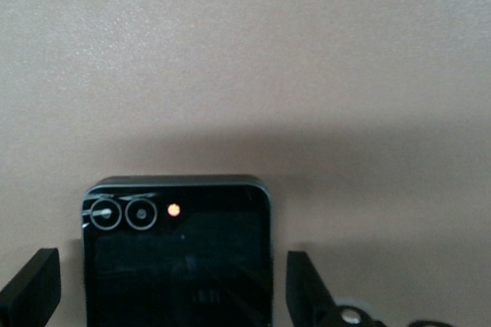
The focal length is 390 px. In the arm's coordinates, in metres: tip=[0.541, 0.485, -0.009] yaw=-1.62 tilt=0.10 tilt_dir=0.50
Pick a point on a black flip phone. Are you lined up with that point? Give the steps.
Black flip phone: at (178, 257)
Spot straight below the gripper: (176, 260)
Error right in the picture ≈ 0.003 m
Error up in the picture ≈ 0.010 m
Picture right, in the arm's axes = (cos(yaw), sin(yaw)) = (cos(-1.62), sin(-1.62)) = (-0.049, -0.999)
Picture up, in the arm's axes = (-sin(yaw), cos(yaw)) = (0.999, -0.049)
Move = error right × picture right + error up × picture up = 0.003 × (-0.049, -0.999) + 0.010 × (0.999, -0.049) = (0.010, -0.003) m
New position = tip + move = (0.541, 0.485) + (0.010, -0.003) = (0.551, 0.482) m
Length of the move = √(0.010² + (-0.003)²) = 0.010 m
Lined up (within 0.02 m)? 0.010 < 0.02, so yes
